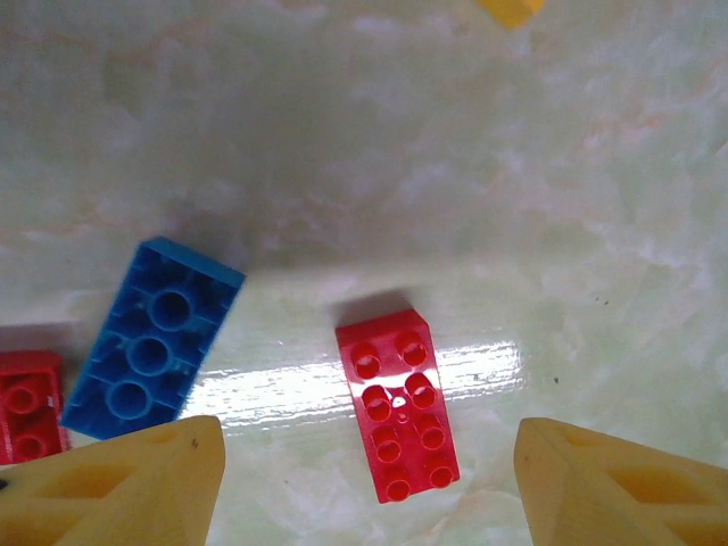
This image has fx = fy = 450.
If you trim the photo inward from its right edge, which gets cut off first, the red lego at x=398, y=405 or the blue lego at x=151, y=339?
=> the red lego
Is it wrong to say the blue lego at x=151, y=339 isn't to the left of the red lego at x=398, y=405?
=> yes
